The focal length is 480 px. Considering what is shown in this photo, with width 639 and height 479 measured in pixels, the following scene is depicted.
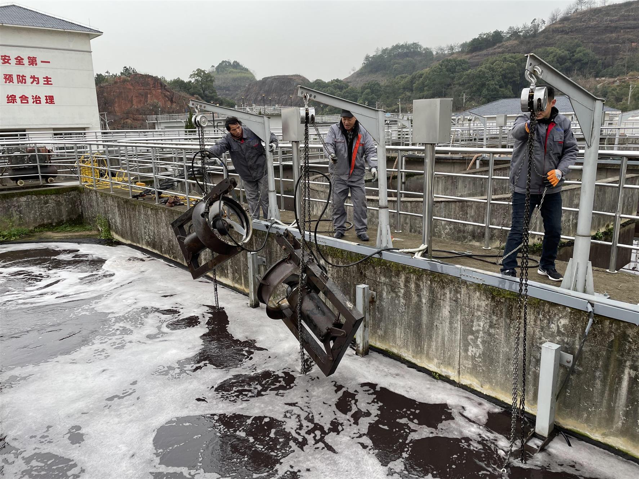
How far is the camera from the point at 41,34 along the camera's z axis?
33.1 meters

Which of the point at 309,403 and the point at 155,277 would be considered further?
the point at 155,277

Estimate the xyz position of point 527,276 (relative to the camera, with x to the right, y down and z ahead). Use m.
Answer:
(1.74, 0.31, 4.06)

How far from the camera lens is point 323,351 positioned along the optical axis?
4770 mm

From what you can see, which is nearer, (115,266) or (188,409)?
(188,409)

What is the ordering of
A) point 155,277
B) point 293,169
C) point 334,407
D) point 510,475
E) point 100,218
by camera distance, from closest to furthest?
point 510,475
point 334,407
point 293,169
point 155,277
point 100,218

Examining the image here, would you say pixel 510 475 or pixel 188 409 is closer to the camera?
pixel 510 475

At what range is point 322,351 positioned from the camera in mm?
4738

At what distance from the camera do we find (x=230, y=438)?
412 cm

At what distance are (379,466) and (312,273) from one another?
1.80m

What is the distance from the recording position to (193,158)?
6598 millimetres

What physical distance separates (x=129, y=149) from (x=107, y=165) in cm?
965

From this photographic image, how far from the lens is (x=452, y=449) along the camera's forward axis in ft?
12.7

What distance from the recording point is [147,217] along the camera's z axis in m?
9.92

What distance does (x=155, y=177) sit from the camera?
9.34 meters

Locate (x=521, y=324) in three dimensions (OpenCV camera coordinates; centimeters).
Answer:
(171, 72, 411)

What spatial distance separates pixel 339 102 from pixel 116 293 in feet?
17.0

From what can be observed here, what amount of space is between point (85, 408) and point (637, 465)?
467 centimetres

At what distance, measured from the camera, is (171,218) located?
8992 mm

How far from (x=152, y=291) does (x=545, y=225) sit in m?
6.09

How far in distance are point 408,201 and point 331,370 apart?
7.32 meters

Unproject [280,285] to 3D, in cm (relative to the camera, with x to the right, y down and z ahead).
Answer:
(-56, 66, 696)

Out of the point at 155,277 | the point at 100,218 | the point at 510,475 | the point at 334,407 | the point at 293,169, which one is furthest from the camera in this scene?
the point at 100,218
